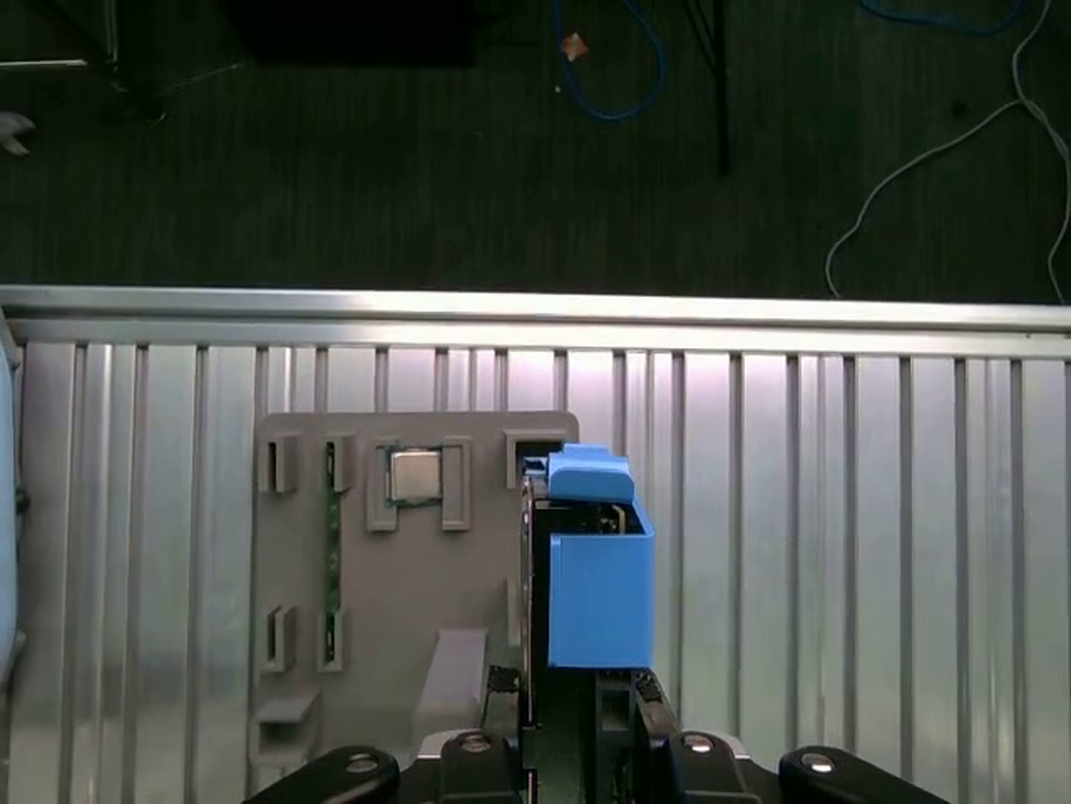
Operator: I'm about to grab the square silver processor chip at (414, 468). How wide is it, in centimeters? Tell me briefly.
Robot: The square silver processor chip at (414, 468) measures 3.2 cm across.
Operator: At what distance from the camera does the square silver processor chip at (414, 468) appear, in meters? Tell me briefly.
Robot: The z-distance from the camera to the square silver processor chip at (414, 468) is 0.421 m.
